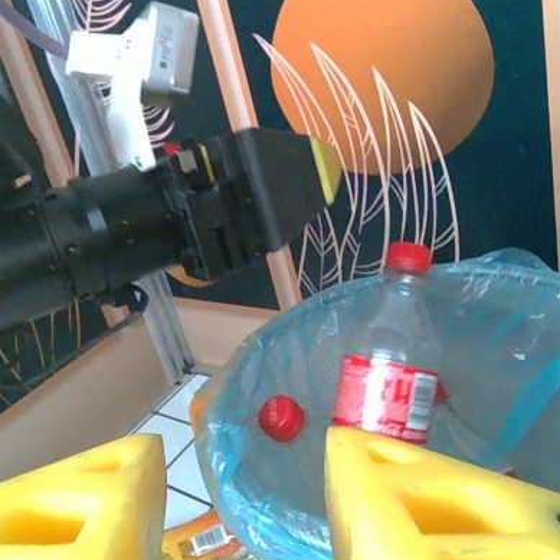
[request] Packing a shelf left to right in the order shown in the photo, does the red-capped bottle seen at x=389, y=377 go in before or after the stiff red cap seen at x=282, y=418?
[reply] after
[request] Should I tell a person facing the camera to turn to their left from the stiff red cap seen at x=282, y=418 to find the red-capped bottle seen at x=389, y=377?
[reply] yes
